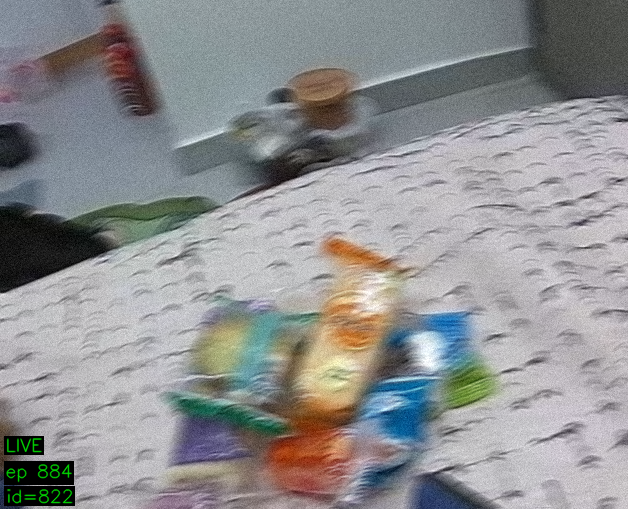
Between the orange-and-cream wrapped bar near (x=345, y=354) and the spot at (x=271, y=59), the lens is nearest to the orange-and-cream wrapped bar near (x=345, y=354).
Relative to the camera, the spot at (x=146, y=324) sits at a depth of 0.411 m.
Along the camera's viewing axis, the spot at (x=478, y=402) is 0.302 m out.
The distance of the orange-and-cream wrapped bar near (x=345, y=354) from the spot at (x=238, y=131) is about 1.031 m.
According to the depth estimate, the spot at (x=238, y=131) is 1.273 m from the camera.
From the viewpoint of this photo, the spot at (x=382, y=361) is 0.308 m away.
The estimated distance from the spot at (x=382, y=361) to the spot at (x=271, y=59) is 1.198 m.
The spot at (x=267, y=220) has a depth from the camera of 0.458 m.
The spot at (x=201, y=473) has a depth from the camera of 0.290 m.
